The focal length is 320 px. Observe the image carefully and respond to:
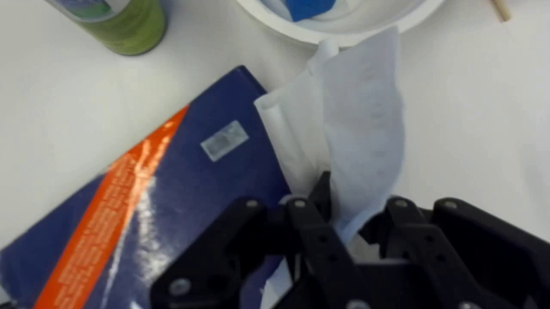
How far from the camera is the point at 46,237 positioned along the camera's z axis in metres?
0.180

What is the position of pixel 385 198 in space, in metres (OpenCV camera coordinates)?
(0.045, 0.018, 0.130)

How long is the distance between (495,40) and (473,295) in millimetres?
243

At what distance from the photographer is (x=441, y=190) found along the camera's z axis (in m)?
0.235

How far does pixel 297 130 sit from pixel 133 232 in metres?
0.110

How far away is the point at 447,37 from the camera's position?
0.241 m

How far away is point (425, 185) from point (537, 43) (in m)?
0.142

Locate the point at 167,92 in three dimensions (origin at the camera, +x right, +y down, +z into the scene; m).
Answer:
(-0.080, -0.046, 0.230)

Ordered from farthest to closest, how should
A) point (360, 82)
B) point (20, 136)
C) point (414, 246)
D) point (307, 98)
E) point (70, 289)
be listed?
1. point (20, 136)
2. point (70, 289)
3. point (307, 98)
4. point (360, 82)
5. point (414, 246)

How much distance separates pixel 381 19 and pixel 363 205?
0.475ft

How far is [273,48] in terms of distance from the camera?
0.766 ft

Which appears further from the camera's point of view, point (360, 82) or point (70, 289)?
point (70, 289)

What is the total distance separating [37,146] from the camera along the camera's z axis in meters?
0.225

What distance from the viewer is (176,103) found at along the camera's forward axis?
230mm

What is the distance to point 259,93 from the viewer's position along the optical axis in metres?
0.188

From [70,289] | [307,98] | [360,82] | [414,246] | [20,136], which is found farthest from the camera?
[20,136]

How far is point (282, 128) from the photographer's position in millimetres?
164

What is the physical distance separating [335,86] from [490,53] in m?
0.181

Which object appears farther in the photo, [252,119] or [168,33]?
[168,33]

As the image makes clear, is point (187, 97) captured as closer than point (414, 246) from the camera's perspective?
No

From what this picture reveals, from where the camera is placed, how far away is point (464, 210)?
0.119 m

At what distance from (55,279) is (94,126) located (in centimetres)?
10.3

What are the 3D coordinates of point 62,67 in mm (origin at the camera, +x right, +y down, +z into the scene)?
(-155, -64, 228)
